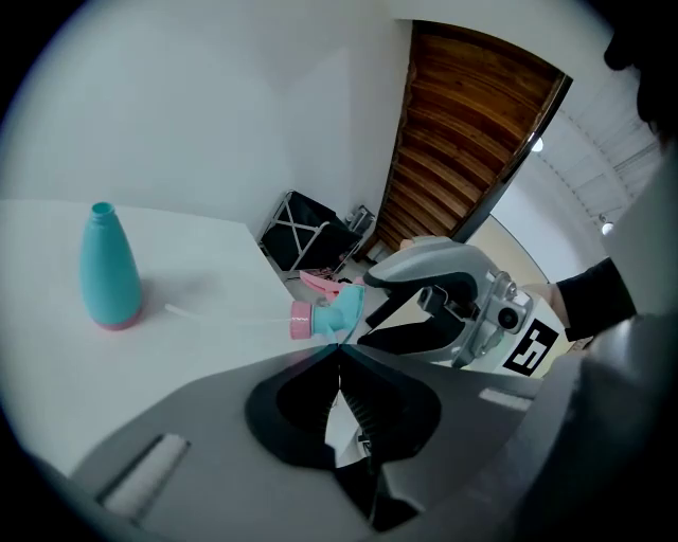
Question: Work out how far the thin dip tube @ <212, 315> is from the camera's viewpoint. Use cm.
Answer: 21.3cm

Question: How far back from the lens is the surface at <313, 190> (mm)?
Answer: 1459mm

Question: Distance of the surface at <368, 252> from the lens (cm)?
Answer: 371.8cm

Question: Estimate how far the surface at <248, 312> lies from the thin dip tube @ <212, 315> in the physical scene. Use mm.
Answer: 66mm

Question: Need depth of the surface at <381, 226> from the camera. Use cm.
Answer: 315.1cm

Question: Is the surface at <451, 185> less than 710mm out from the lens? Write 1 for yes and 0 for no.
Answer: 0

